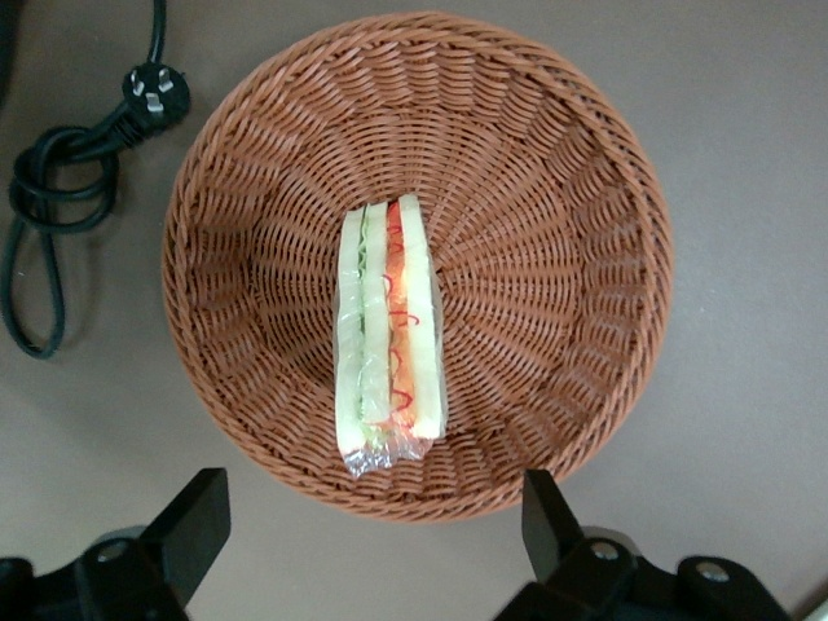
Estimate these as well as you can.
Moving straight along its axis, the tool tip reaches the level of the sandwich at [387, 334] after 93 mm.
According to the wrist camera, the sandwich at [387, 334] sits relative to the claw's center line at 29 mm up.
